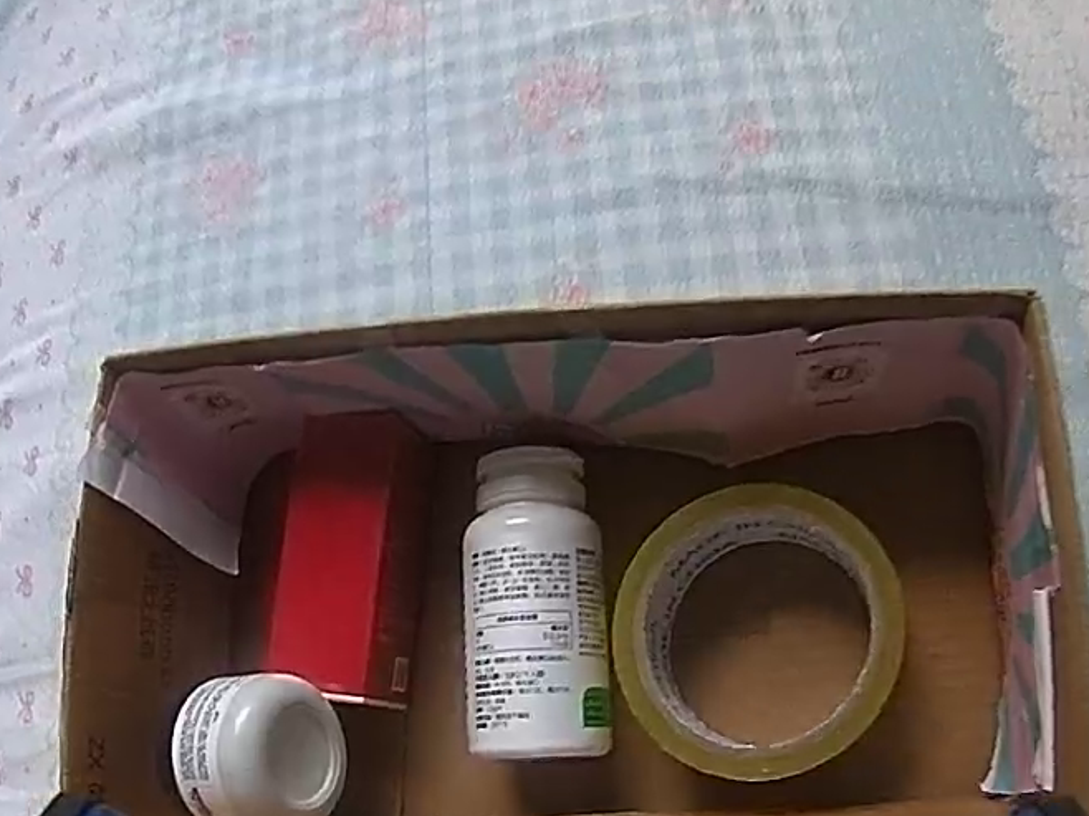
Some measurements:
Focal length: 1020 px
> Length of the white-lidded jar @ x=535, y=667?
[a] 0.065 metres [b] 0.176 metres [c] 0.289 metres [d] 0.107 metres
[d] 0.107 metres
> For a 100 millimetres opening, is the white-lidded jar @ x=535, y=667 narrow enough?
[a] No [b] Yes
[b] Yes
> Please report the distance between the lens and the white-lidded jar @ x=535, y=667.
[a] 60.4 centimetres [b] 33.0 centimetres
[b] 33.0 centimetres
